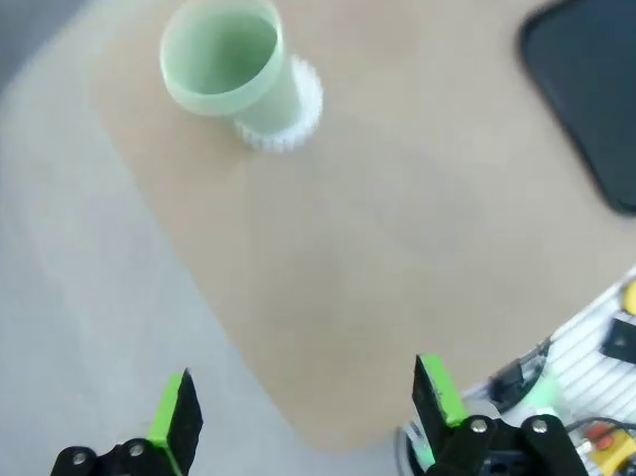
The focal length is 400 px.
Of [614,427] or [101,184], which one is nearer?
[614,427]

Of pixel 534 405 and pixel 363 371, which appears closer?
pixel 363 371

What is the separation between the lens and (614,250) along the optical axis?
362 millimetres

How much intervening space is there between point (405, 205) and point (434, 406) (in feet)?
0.970

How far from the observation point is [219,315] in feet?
1.365

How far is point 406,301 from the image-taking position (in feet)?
1.290

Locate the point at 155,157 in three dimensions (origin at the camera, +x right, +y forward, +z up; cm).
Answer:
(-18.0, 41.7, 9.0)

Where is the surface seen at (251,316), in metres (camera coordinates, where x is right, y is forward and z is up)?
(-0.069, 0.412, -0.082)

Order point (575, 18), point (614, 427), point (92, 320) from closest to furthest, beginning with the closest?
point (575, 18) < point (614, 427) < point (92, 320)

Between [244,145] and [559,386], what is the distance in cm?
55.8

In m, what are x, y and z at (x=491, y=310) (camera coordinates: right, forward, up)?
(0.177, 0.383, -0.074)

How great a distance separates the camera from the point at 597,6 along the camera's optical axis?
347 mm

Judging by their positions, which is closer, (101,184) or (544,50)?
(544,50)

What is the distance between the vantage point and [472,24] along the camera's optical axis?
37.4 cm

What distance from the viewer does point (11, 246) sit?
92.6cm

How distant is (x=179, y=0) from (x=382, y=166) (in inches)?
12.54

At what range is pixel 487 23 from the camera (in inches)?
14.63

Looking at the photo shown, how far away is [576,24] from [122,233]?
3.139 feet

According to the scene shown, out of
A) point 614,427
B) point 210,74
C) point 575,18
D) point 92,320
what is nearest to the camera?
point 210,74

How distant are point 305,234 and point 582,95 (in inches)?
13.52

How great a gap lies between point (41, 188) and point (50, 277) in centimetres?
25.0

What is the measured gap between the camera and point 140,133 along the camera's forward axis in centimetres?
41.8

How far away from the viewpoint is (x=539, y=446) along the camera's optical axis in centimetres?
8.1
